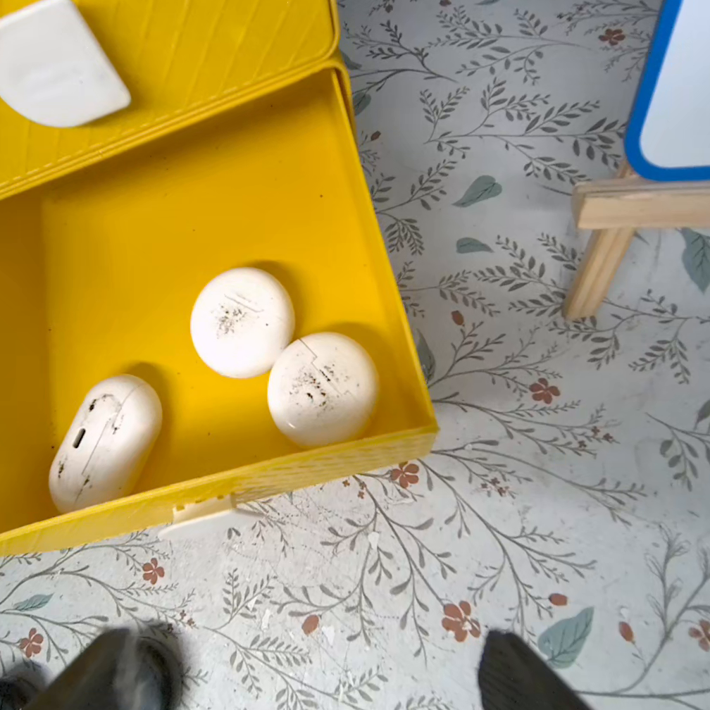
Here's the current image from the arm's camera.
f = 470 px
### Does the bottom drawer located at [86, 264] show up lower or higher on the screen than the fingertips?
Higher.

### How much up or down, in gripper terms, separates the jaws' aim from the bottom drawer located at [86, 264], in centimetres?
2.6 cm up.

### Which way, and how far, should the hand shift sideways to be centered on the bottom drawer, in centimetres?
12.8 cm left.

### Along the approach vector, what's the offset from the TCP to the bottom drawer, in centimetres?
Roughly 20.2 cm.

